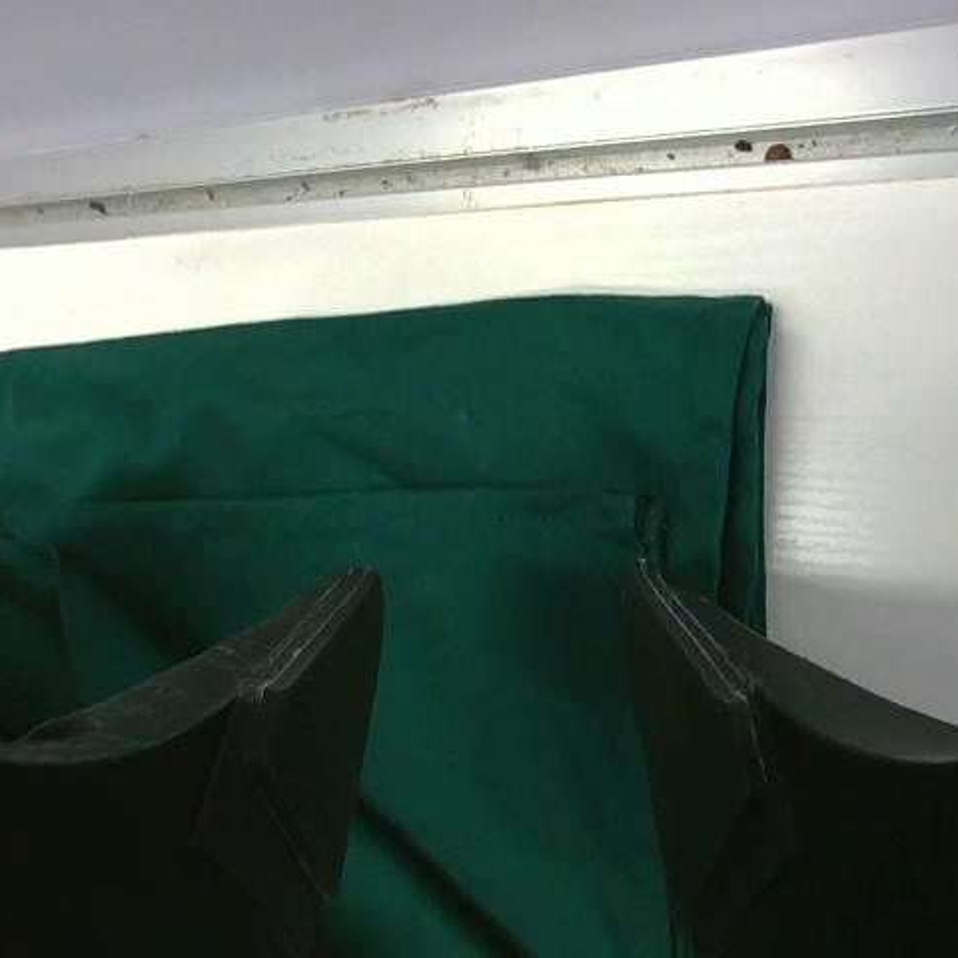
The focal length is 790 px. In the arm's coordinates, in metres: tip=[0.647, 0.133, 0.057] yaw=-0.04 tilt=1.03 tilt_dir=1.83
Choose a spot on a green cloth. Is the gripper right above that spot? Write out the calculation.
Green cloth: at (92, 509)
Going straight down, the gripper lands at: (555, 571)
Error right in the image ≈ -0.153 m
Error up in the image ≈ 0.018 m
Image right, in the arm's axes = (cos(yaw), sin(yaw)) = (cos(-0.04), sin(-0.04)) = (0.999, -0.040)
Image up, in the arm's axes = (-sin(yaw), cos(yaw)) = (0.040, 0.999)
Move = error right × image right + error up × image up = -0.153 × (0.999, -0.040) + 0.018 × (0.040, 0.999) = (-0.152, 0.024) m
New position = tip + move = (0.647, 0.133) + (-0.152, 0.024) = (0.495, 0.157) m
Distance to move = √((-0.152)² + 0.024²) = 0.154 m
Lined up (within 0.02 m)? 0.154 ≥ 0.02, so no
